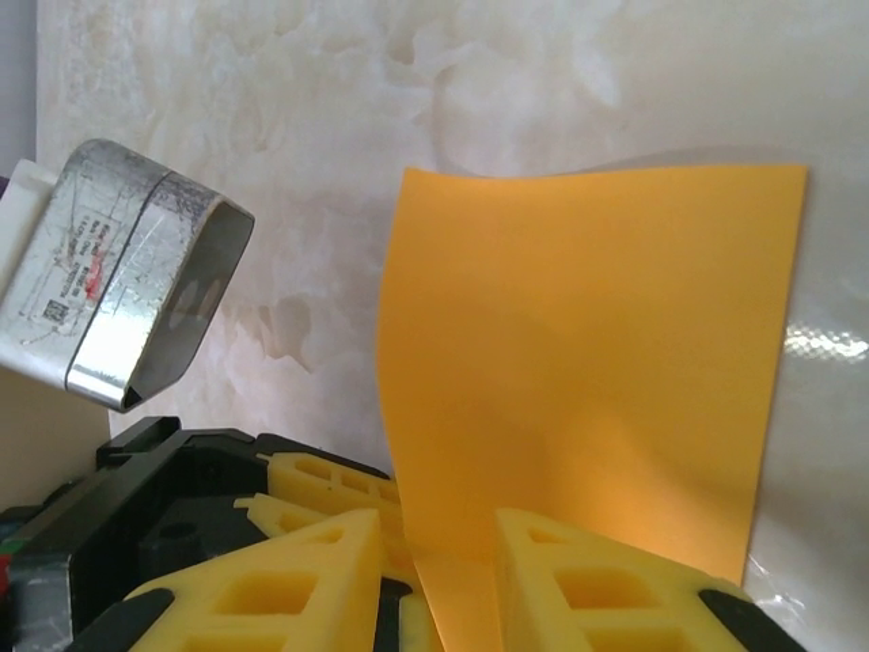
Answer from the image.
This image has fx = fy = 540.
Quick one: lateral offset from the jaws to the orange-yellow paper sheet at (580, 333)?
1.3 inches right.

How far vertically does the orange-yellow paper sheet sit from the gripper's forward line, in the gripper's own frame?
0.7 inches up.

